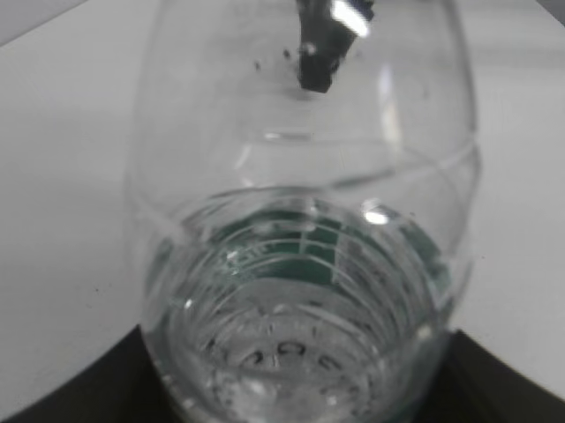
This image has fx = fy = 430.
Let me know the depth of pixel 214,82.
A. 577 mm
B. 367 mm
B
How far is pixel 108,241 from me, looking through this camera?
A. 224 mm
B. 361 mm
C. 139 mm
A
how far apart pixel 24,189 and pixel 108,241
A. 341 mm
B. 162 mm
C. 36 mm
D. 77 mm
D
I need to know: is pixel 131,212 nearer the camera than pixel 97,406 is?
A. No
B. Yes
A
Distance of pixel 24,189 from the lens?
A. 124 mm
B. 1127 mm
C. 258 mm
D. 540 mm
C
For the log: distance between pixel 131,212 and pixel 122,362?
A. 168 mm
B. 322 mm
A
Please tell me the depth of pixel 122,362 as seen from the camera.
A. 46 mm
B. 84 mm
C. 25 mm
B
